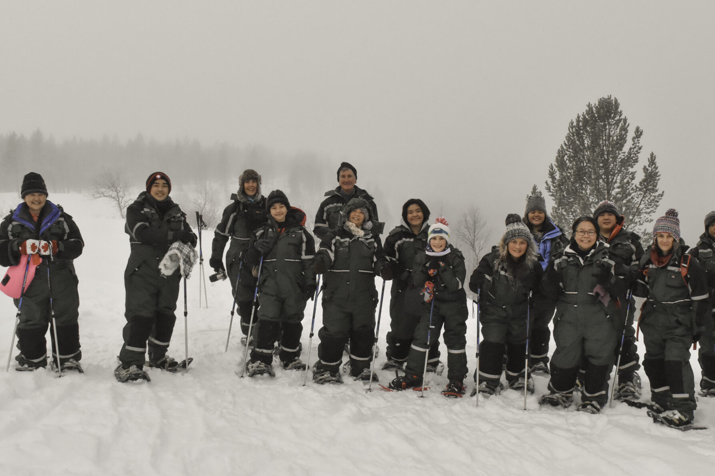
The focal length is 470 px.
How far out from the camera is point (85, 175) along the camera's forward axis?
8356cm

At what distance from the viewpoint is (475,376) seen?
267 inches

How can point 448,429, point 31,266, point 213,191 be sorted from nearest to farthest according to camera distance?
point 448,429
point 31,266
point 213,191

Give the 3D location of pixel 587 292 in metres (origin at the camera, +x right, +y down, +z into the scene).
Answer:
(2.84, 0.67, 5.48)

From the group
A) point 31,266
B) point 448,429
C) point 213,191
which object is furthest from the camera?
point 213,191

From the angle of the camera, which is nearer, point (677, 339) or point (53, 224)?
point (677, 339)

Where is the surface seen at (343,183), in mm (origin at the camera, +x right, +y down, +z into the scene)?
(-204, -872, 7691)

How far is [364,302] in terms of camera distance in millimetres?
6472

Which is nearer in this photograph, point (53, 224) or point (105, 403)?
point (105, 403)

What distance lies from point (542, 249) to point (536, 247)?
546mm

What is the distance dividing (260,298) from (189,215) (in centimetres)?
4351

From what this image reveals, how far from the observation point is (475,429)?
4951mm

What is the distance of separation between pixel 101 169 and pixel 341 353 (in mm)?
81794

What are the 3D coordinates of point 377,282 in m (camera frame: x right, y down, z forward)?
(0.75, 1.60, 16.50)

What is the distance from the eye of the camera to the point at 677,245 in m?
5.42

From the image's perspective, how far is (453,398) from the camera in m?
5.96

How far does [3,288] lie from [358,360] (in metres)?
4.49

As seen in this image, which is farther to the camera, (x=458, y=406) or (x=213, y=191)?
(x=213, y=191)

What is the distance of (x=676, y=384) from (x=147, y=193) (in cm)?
705

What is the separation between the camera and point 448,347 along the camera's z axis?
628 centimetres

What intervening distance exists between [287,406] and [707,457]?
441cm

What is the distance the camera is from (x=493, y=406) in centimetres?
569

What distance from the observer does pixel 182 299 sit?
13.7 meters
